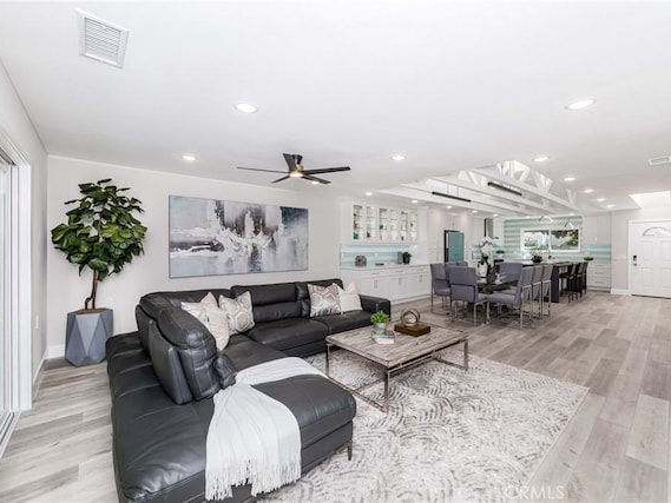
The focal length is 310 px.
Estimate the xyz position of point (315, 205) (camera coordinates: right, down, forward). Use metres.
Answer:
(-0.40, -0.91, 6.01)

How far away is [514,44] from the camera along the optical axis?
1.61m

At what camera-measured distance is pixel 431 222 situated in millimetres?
8597

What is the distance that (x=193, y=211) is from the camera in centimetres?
451

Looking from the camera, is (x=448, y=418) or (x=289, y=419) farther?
(x=448, y=418)

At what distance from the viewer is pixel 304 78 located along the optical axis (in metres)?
1.94

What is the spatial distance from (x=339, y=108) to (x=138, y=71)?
1.34 meters

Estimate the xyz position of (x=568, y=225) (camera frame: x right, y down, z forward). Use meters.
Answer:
(6.79, -0.76, 8.94)

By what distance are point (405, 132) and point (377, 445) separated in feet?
8.58

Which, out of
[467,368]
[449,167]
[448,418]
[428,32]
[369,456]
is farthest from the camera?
[449,167]

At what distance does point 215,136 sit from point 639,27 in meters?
3.01

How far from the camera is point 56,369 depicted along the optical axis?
3.32 metres

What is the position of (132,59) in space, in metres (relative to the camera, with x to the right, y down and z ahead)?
(-1.16, -1.10, 1.73)

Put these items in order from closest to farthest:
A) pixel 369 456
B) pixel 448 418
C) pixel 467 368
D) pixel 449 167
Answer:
pixel 369 456 < pixel 448 418 < pixel 467 368 < pixel 449 167

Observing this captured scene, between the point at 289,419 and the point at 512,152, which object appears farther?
the point at 512,152

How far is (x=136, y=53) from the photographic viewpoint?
1.67 meters

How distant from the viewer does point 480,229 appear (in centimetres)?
1085

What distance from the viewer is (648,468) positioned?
1.93 m

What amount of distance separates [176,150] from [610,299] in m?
9.93

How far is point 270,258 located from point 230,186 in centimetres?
136

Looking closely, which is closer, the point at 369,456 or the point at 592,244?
the point at 369,456

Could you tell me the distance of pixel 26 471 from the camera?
6.09 ft

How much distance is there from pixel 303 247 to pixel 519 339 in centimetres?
377
